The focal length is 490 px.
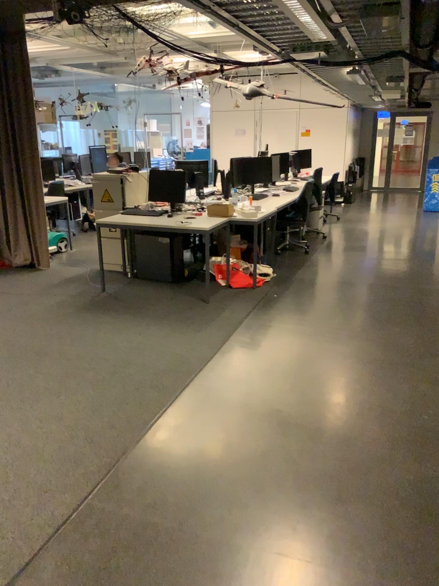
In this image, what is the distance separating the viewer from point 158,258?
5.00 meters

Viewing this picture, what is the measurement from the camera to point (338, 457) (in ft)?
7.77

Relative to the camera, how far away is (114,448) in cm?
245

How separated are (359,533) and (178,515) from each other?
0.73 meters

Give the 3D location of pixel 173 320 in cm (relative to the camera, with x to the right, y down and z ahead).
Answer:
(-38, 29, 414)

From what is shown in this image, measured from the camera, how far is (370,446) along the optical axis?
2451 mm

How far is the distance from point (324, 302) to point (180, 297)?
137 centimetres

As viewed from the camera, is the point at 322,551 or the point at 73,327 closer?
the point at 322,551

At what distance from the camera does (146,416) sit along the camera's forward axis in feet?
8.97

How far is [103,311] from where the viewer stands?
14.3 ft

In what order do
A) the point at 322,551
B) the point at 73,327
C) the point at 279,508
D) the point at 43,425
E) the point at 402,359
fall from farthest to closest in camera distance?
the point at 73,327 → the point at 402,359 → the point at 43,425 → the point at 279,508 → the point at 322,551

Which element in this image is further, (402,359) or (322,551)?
(402,359)

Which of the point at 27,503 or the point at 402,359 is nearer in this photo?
the point at 27,503

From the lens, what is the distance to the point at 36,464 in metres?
2.33

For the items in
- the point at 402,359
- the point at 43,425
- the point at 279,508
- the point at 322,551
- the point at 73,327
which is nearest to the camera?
the point at 322,551

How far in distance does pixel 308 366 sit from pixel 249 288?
5.64 feet

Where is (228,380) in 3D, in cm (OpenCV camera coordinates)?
(7, 61, 316)

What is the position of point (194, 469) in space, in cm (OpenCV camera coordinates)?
(-11, 86, 230)

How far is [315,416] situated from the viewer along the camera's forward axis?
8.93ft

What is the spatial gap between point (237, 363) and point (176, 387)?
0.52m

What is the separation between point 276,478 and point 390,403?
3.20 feet

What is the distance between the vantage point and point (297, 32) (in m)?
3.01

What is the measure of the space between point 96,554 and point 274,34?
3.12 m
